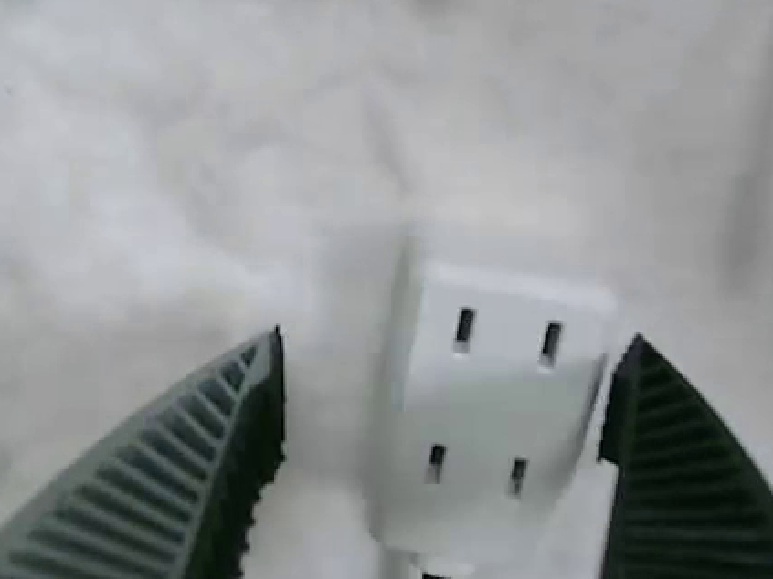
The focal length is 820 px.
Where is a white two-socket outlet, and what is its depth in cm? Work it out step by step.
Pixel: (497, 353)
Opposite edges: (385, 390), (584, 446)
Size in pixels = sqrt((584 - 385)**2 + (446 - 390)**2) = 207 px
Real size ~ 3.0 cm
Distance from the camera = focal length * real size / size in pixels = 820 * 3.0 / 207 = 11.9 cm
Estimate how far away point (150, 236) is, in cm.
13.6
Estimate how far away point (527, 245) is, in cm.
13.1
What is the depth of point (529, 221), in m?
0.129
